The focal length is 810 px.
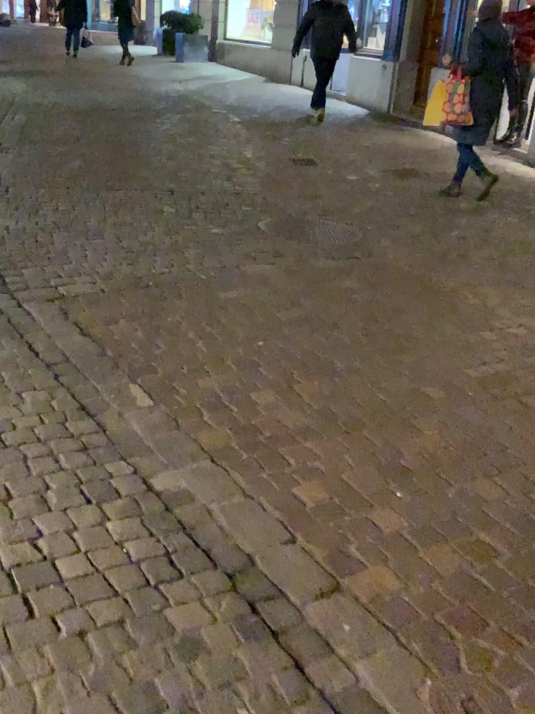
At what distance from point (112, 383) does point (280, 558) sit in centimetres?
117

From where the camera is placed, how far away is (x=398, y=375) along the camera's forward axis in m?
3.34

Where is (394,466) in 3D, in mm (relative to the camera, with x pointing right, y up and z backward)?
(413, -357, -2645)

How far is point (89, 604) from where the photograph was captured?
6.24ft

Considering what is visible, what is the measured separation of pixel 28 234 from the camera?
4767 mm

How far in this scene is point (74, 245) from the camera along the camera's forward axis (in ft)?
15.2

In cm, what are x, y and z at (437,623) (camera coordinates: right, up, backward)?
(41, -65, -198)

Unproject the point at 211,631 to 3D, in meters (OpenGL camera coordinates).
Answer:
(-0.13, -0.64, -1.87)

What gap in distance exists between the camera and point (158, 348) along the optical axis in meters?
3.39

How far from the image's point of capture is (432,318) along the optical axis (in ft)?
13.3

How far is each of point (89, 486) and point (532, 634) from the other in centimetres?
127

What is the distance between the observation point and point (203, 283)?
13.8 ft

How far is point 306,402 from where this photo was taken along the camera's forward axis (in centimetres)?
302

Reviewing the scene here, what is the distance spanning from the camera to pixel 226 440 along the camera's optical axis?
272 cm

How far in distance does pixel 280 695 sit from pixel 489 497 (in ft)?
3.55

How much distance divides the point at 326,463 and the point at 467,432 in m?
0.60
